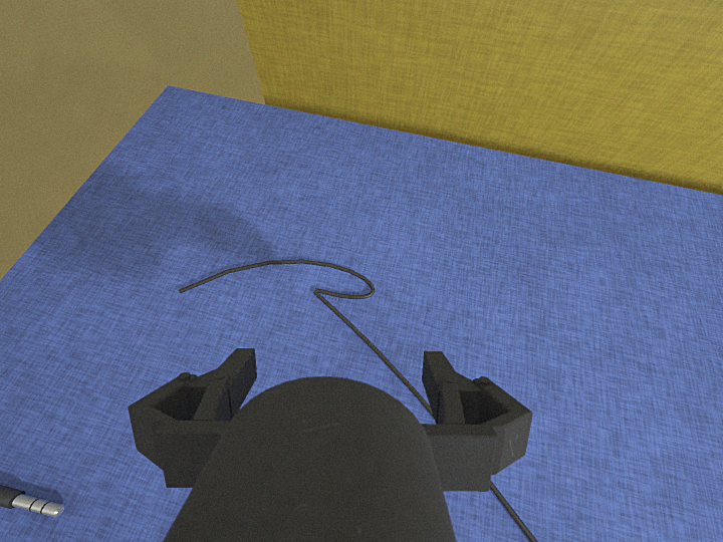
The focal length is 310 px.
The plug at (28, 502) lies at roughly 0.193 m from the camera.
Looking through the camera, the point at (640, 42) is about 0.407 m away.
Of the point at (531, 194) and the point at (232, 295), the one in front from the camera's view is the point at (232, 295).
